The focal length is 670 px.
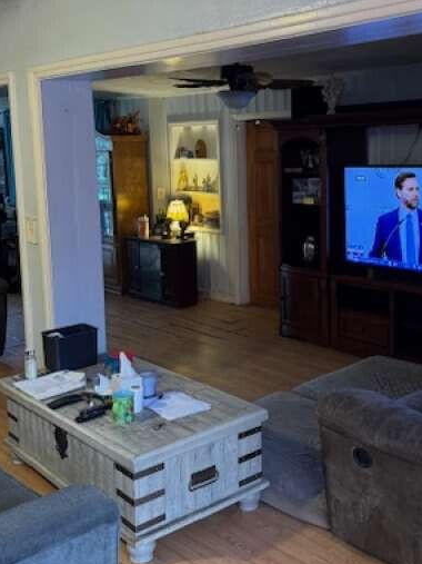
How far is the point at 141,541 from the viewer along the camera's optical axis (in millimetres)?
2608

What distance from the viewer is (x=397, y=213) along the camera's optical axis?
483 cm

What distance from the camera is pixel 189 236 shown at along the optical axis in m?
7.17

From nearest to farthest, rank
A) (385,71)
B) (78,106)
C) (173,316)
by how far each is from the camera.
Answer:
(78,106)
(385,71)
(173,316)

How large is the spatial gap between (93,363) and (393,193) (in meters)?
2.55

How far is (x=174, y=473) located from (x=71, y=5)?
85.7 inches

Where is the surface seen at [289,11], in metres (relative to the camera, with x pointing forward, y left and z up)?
(2.12, -0.25, 0.87)

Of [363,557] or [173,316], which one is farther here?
[173,316]

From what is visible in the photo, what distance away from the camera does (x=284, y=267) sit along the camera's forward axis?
18.3ft

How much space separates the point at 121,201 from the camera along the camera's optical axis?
300 inches

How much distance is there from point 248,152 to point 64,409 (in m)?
4.32

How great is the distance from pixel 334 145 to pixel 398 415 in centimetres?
315

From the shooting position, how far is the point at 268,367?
4879 millimetres

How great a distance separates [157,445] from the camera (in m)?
2.59

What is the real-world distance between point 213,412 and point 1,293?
9.02 feet

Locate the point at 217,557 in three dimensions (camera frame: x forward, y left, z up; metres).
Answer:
(2.67, -0.03, -1.06)

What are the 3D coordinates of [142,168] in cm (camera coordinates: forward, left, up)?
(778, 78, 131)

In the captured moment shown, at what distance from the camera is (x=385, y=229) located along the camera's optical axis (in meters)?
4.91

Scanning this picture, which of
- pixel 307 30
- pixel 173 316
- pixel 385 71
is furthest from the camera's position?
pixel 173 316

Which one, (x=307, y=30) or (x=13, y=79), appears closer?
(x=307, y=30)

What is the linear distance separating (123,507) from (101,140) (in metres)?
5.82

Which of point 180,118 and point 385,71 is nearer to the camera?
point 385,71

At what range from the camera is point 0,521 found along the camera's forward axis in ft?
5.95
